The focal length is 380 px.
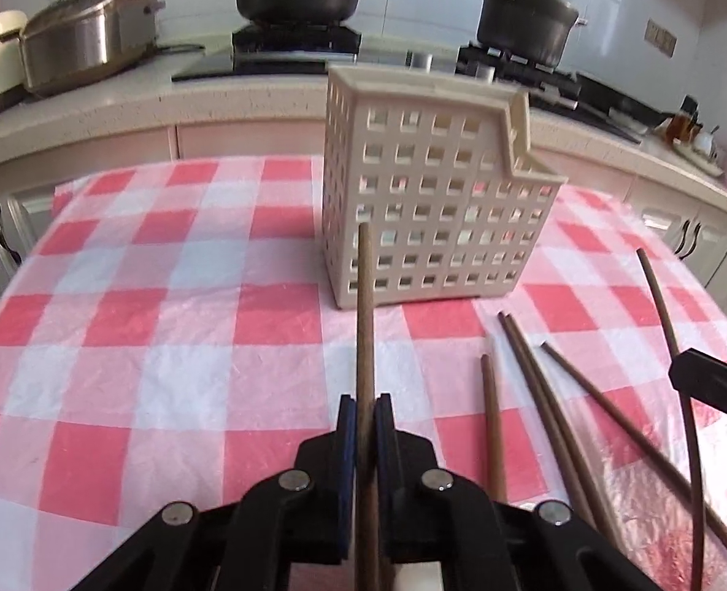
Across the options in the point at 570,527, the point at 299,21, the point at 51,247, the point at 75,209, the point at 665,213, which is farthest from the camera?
the point at 665,213

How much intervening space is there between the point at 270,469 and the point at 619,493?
0.205 m

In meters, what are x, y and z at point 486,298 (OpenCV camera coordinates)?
(0.095, 0.002, 0.284)

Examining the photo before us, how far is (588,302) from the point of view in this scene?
11.83 inches

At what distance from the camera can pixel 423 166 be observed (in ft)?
0.632

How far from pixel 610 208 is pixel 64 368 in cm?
67.8

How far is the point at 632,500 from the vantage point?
0.535 feet

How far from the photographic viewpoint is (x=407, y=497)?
7.5cm

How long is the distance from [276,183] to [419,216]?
227mm

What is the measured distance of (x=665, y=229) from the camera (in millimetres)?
643

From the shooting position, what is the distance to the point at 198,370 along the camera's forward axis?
8.16 inches

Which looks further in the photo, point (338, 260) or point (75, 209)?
point (75, 209)

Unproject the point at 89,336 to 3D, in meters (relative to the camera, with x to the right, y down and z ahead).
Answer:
(-0.190, 0.026, 0.213)

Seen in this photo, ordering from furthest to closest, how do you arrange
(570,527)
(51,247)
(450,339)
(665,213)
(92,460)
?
(665,213) > (51,247) > (450,339) > (92,460) > (570,527)

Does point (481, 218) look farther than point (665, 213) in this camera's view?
No

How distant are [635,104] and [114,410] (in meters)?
1.236

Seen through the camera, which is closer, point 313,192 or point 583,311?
point 583,311

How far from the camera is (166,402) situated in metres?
0.187

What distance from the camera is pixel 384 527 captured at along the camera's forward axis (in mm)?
69

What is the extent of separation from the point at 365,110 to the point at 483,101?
0.203ft

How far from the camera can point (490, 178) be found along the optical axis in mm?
206

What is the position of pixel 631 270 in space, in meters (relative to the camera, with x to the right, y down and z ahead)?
(0.310, -0.033, 0.359)

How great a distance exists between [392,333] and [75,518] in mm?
224
